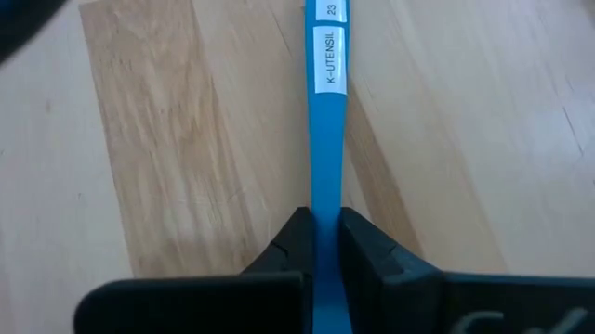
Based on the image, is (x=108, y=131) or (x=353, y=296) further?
(x=108, y=131)

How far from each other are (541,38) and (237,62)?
0.420 feet

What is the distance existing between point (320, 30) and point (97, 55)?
0.09 m

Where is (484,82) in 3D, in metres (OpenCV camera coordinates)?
(0.076, -0.036, 0.122)

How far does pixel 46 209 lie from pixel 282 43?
0.11 metres

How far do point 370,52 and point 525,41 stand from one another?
0.07 m

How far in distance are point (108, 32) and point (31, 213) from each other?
0.248 feet

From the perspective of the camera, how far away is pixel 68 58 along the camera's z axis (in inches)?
4.68

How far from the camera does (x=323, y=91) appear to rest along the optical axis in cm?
10.7

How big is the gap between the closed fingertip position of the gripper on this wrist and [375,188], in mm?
23

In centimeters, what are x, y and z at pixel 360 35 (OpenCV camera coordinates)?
(2.5, -5.6, 12.4)

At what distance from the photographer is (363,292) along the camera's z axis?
7.7 centimetres

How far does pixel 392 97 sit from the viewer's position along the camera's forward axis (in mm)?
120

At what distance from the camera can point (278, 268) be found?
6.3 centimetres

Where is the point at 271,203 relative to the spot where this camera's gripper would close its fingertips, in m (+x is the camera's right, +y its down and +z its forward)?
(-0.021, -0.007, 0.003)

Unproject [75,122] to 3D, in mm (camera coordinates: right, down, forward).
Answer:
(-86, -18, 115)

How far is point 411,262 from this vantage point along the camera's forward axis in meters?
0.07

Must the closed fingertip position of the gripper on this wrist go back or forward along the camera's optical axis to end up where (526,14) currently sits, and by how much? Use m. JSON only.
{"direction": "forward", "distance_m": 0.018}

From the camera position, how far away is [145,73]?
0.389 ft

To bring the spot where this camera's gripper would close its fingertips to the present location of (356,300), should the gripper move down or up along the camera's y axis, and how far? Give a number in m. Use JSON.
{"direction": "down", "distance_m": 0.017}

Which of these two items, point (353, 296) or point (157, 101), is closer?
point (353, 296)

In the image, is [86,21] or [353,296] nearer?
[353,296]

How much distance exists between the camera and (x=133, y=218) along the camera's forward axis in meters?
0.11

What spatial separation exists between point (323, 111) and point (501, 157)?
7.3 centimetres

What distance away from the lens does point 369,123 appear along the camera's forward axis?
0.12 m
